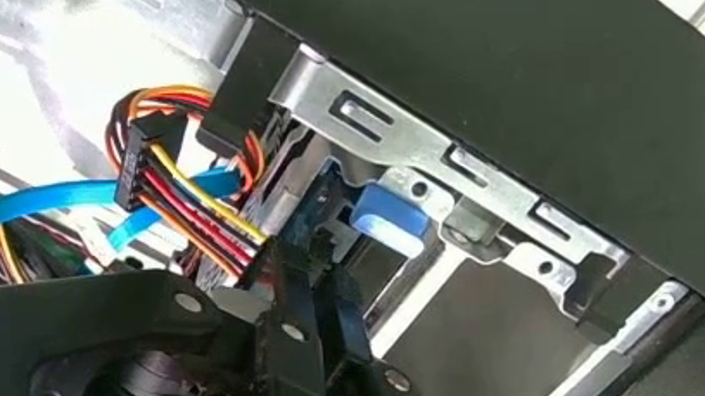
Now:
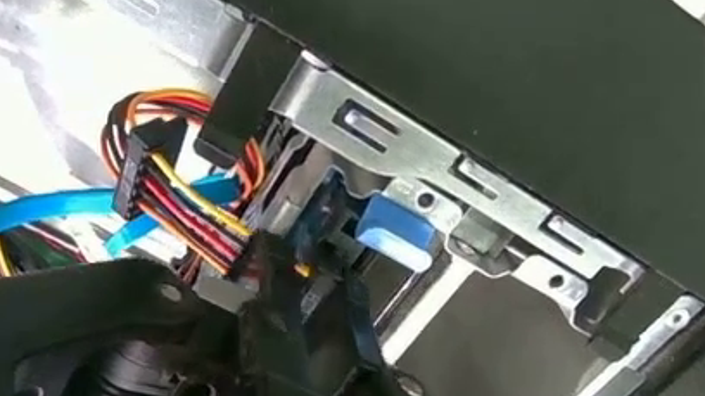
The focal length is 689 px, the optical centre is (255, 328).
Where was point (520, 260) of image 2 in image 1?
[511, 247]
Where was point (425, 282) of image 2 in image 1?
[419, 269]
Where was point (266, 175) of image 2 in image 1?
[266, 167]
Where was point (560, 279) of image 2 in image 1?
[549, 265]
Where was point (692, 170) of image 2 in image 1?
[673, 158]
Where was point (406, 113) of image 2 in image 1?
[400, 103]
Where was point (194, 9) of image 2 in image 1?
[197, 3]
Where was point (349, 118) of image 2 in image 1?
[346, 108]
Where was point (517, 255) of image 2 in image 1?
[508, 242]
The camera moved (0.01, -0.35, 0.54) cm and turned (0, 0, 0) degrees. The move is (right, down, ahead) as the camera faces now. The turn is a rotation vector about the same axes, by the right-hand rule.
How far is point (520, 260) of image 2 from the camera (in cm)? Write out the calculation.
In image 1: (511, 247)
Lens distortion: small
With the camera's turn undone = (511, 247) rotated by (0, 0, 0) degrees = (511, 247)
Disparity in y = 247 - 260 = -13 px
Pixels from centre = 247 - 328 = -81 px
Depth = (focal length * move down - pixels from centre * move ahead) / disparity = (689 * (-0.35) - (-81) * 0.54) / (-13) = (-241.15 - (-43.74)) / (-13) = -197.41 / (-13) = 15.2 cm
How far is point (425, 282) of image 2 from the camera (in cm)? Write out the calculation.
In image 1: (419, 269)
Lens distortion: small
With the camera's turn undone = (419, 269) rotated by (0, 0, 0) degrees = (419, 269)
Disparity in y = 269 - 282 = -13 px
Pixels from centre = 269 - 328 = -59 px
Depth = (focal length * move down - pixels from centre * move ahead) / disparity = (689 * (-0.35) - (-59) * 0.54) / (-13) = (-241.15 - (-31.86)) / (-13) = -209.29 / (-13) = 16.1 cm
